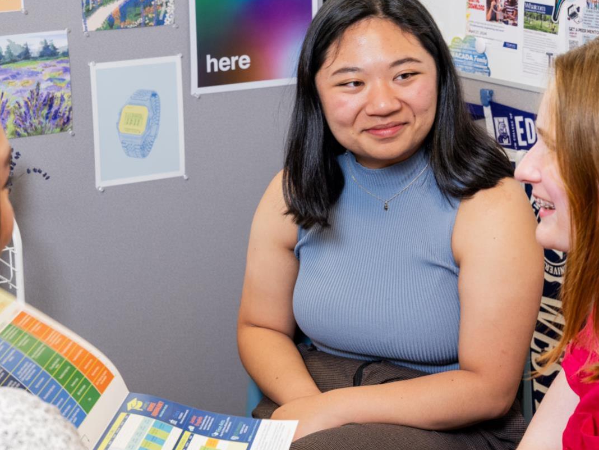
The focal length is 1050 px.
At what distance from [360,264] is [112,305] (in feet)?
2.54

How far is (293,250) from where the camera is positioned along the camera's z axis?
1.88m

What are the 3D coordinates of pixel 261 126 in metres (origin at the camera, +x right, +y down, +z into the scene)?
(-0.09, -0.23, 2.43)

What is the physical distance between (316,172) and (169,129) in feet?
1.96

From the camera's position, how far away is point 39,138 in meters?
2.16

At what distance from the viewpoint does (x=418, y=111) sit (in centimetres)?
172

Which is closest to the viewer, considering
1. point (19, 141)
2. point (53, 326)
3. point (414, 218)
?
point (53, 326)

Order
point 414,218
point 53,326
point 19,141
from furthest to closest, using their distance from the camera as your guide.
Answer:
1. point 19,141
2. point 414,218
3. point 53,326

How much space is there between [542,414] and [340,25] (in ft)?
2.35

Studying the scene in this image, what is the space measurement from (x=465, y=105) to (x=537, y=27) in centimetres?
26

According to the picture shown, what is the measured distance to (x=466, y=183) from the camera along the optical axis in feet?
5.56

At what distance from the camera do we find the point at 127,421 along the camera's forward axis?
54.4 inches

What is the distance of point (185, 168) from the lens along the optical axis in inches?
92.6

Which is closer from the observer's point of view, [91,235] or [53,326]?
[53,326]

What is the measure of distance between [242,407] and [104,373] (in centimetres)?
126

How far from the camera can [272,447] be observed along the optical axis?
4.28 ft

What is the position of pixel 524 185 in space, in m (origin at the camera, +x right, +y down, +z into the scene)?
(0.40, -0.07, 1.91)

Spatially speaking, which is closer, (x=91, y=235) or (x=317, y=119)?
(x=317, y=119)

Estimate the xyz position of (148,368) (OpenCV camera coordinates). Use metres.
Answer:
(-0.35, 0.33, 2.41)

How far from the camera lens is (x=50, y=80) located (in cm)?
215

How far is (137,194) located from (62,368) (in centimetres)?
106

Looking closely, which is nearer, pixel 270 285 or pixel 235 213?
pixel 270 285

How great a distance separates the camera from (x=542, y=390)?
2.03 meters
